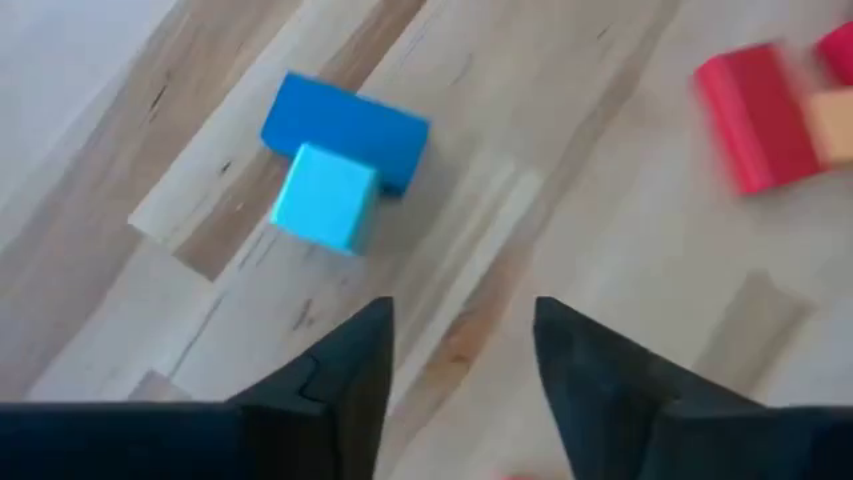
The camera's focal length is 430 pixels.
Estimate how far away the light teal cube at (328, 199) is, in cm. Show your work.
Actual span ≈ 3.1 cm
Edges: (313, 241), (344, 156)
Span in the image = √((344 − 313)² + (241 − 156)²) = 90 px
Depth = focal length × actual span / span in the image = 430 × 3.1 / 90 = 14.8 cm
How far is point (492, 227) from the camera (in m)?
0.181
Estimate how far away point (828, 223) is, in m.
0.191
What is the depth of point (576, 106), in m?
0.190
